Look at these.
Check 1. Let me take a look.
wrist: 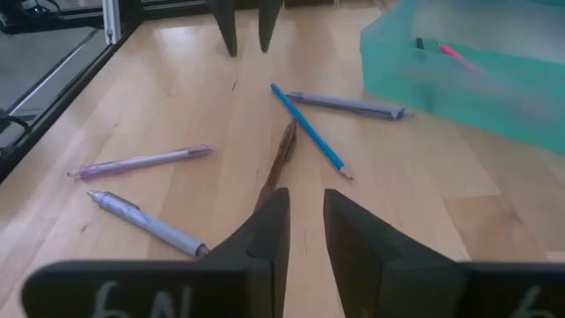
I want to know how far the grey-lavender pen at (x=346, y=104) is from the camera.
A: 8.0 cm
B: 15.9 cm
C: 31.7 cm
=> C
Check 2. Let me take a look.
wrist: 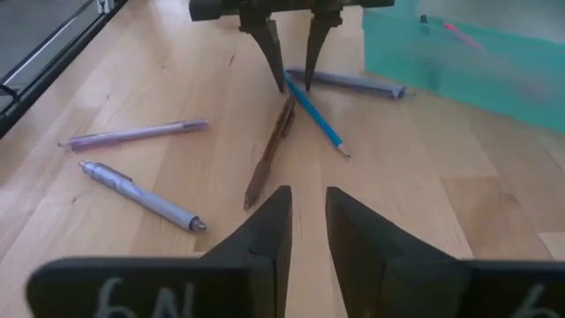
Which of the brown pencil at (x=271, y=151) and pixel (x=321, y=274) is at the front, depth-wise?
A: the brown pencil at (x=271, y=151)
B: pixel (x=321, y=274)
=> B
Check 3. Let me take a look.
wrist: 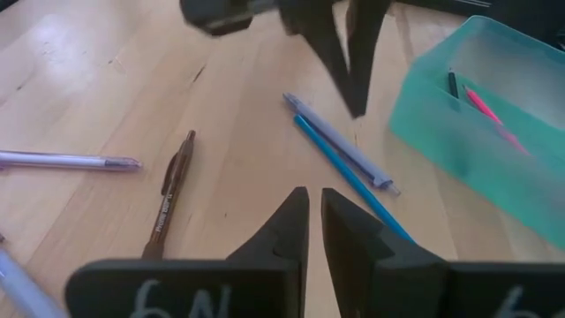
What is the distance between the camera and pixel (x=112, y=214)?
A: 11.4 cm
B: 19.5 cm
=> B
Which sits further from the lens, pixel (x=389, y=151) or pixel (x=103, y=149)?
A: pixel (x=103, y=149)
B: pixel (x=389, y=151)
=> B
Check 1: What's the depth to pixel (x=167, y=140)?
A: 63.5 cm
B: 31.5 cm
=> B
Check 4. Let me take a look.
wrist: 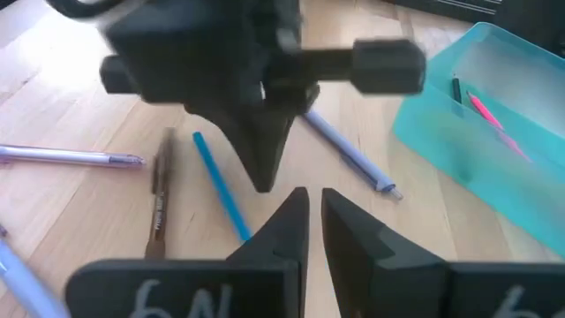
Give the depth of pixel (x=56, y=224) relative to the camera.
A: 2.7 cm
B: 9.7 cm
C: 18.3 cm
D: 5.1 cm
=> C
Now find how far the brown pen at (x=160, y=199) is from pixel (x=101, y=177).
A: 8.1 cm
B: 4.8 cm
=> B
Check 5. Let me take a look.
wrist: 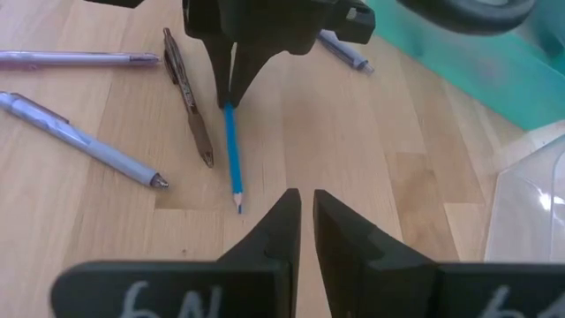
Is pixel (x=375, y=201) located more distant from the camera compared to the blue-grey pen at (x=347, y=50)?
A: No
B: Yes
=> A
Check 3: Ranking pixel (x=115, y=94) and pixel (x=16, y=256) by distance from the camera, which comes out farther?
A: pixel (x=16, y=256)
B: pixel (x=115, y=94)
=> B
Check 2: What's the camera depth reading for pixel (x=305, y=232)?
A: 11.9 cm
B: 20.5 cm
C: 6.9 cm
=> B
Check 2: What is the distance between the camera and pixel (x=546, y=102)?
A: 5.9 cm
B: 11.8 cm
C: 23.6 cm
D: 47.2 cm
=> C
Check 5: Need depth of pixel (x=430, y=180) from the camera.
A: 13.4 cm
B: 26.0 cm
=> B
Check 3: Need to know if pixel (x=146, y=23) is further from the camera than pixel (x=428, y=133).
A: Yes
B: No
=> A
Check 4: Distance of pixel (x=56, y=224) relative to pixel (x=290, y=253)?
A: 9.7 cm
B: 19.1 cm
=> B
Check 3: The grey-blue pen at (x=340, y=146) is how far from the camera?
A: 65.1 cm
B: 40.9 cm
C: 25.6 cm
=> C
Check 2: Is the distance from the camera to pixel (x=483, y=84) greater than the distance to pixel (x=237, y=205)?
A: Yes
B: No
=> A
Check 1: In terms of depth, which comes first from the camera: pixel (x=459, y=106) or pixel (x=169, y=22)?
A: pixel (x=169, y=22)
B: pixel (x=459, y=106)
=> B
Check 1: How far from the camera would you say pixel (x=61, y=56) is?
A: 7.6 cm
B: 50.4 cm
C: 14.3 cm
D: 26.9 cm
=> B
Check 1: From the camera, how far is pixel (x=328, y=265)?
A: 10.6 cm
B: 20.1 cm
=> B
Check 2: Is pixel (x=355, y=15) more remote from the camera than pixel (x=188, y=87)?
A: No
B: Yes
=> B
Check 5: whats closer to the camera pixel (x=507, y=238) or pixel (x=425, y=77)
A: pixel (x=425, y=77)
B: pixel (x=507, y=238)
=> B
